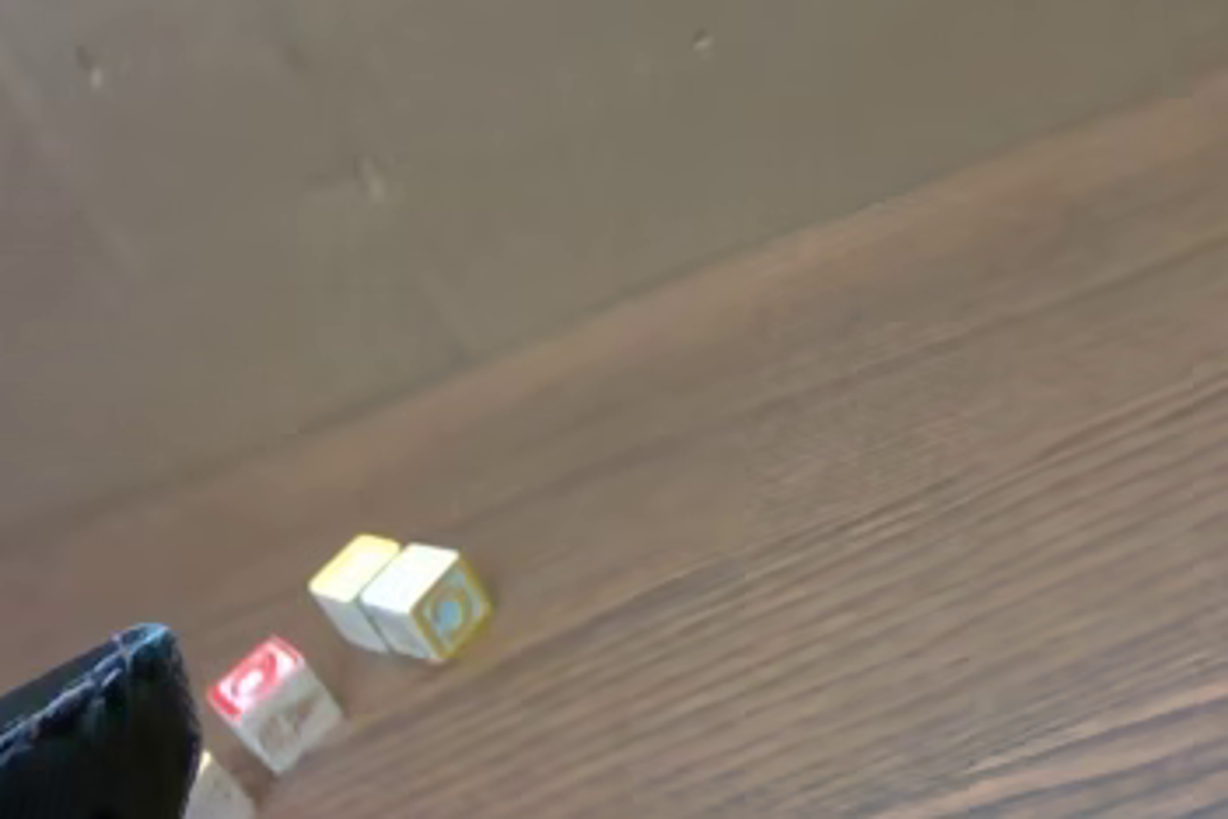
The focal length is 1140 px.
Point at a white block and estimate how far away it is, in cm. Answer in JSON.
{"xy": [274, 705], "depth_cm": 39.8}
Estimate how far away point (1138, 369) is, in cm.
41.1
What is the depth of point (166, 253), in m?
0.622
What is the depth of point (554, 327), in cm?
65.5
